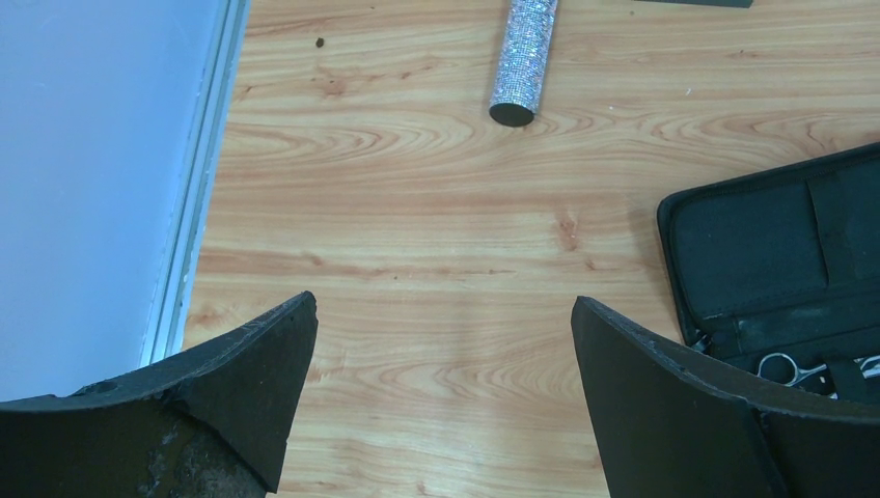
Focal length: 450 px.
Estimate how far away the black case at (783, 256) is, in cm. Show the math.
Real size ≈ 13.4 cm
Edges: (766, 172), (807, 367)
Size in the image = √((807 − 766)² + (367 − 172)²) = 199 px
Distance = focal length × real size ÷ size in the image = 450 × 13.4 ÷ 199 = 30.3 cm
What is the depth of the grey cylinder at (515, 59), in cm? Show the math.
Real size ≈ 3.8 cm
Edges: (500, 56), (545, 65)
Size in the image = √((545 − 500)² + (65 − 56)²) = 46 px
Distance = focal length × real size ÷ size in the image = 450 × 3.8 ÷ 46 = 37.2 cm
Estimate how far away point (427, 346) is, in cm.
34.8
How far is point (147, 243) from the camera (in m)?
0.442
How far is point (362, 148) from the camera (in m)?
0.404
